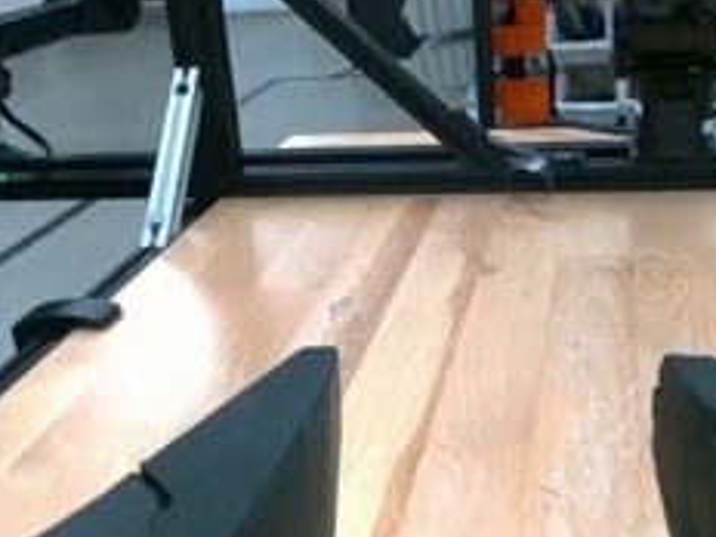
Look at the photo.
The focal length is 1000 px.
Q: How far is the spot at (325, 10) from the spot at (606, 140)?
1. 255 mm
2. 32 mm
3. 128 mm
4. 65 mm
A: 1.
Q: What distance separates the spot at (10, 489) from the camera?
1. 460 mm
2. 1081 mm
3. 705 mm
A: 1.
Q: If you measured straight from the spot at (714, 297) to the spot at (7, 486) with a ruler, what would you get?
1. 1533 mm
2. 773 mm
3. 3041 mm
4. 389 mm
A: 4.
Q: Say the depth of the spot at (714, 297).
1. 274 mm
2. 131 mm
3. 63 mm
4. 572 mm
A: 4.
